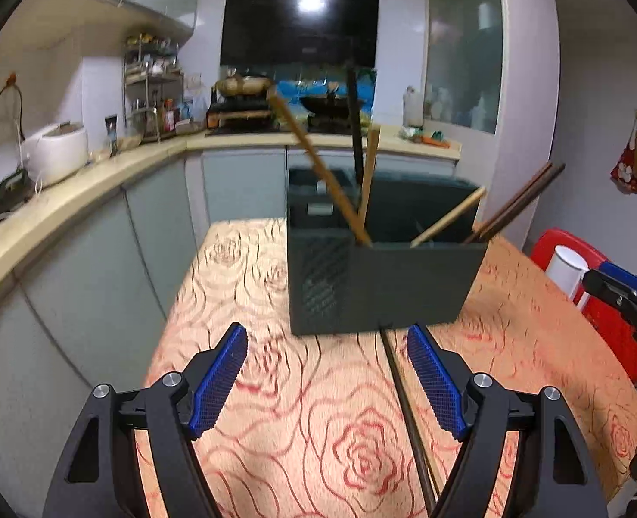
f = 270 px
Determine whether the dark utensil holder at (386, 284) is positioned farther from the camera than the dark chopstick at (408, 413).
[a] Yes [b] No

[a] Yes

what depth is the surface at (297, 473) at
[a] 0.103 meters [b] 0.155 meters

[b] 0.155 meters

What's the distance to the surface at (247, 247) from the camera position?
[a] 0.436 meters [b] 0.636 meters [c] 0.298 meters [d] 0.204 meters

[a] 0.436 meters

